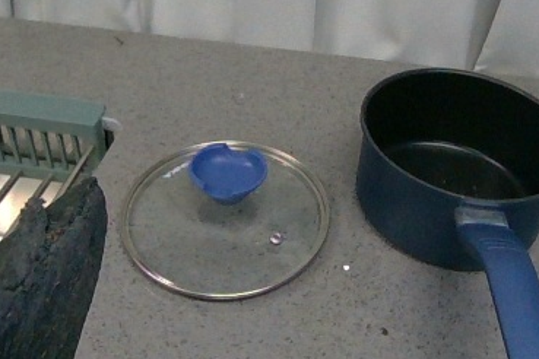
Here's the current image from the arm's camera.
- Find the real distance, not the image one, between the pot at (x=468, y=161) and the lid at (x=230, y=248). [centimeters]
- About 24.3 cm.
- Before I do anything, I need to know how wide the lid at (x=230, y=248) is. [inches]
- About 6.5 in.
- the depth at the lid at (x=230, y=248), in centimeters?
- About 45.3 cm.
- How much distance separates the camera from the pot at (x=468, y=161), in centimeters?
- About 55.1 cm.
